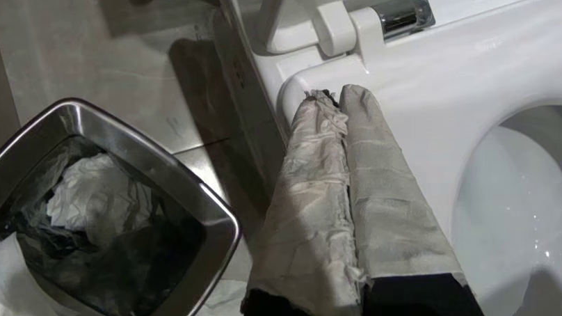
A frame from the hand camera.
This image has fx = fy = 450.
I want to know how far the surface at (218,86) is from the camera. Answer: The distance between the lens and the surface at (218,86) is 28.5 in.
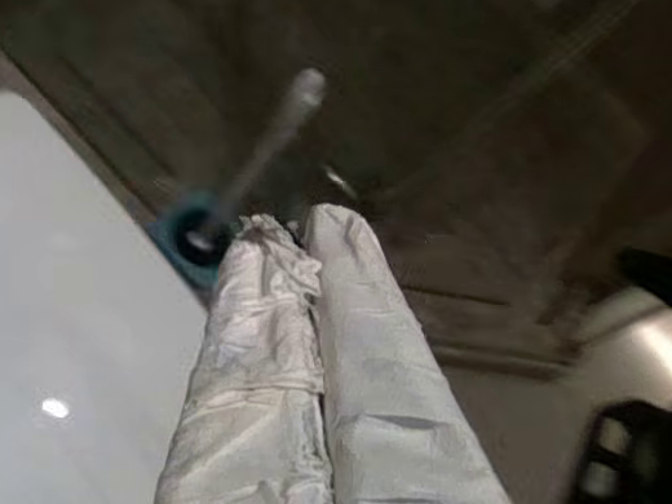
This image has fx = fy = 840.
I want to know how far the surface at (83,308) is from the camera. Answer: The distance between the lens and the surface at (83,308) is 22.1 in.
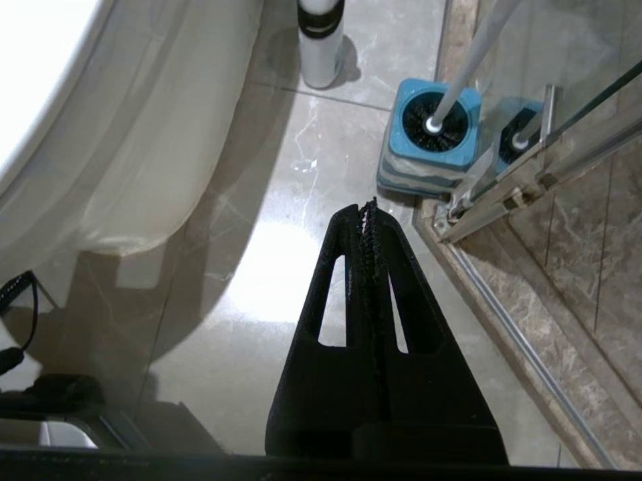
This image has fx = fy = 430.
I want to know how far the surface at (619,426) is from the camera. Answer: The distance between the lens and the surface at (619,426) is 21.7 in.
